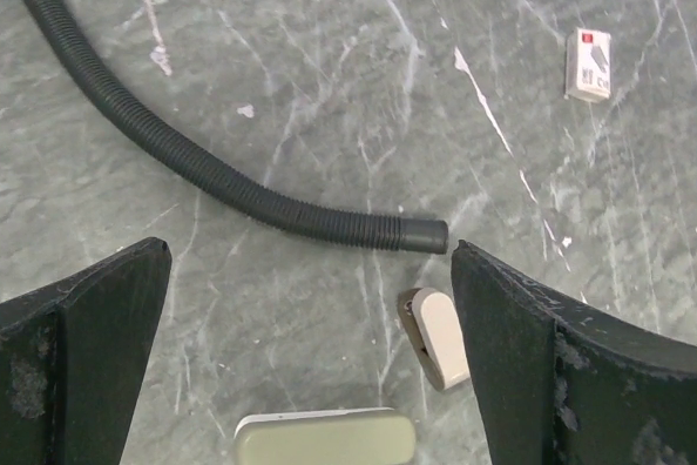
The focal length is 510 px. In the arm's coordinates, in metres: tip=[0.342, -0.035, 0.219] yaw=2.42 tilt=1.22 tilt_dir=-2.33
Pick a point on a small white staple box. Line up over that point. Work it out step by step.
Small white staple box: pixel (587, 79)
Where the gripper would land: (294, 313)
Error right in the image ≈ 0.226 m
Error up in the image ≈ 0.182 m
Image right, in the arm's axes = (cos(yaw), sin(yaw)) = (cos(2.42), sin(2.42)) = (-0.751, 0.661)
Image up, in the arm's axes = (-sin(yaw), cos(yaw)) = (-0.661, -0.751)
Move = error right × image right + error up × image up = 0.226 × (-0.751, 0.661) + 0.182 × (-0.661, -0.751) = (-0.290, 0.013) m
New position = tip + move = (0.342, -0.035) + (-0.290, 0.013) = (0.052, -0.022) m
Distance to move = √((-0.290)² + 0.013²) = 0.290 m
Already lined up (within 0.02 m)? 0.290 ≥ 0.02, so no
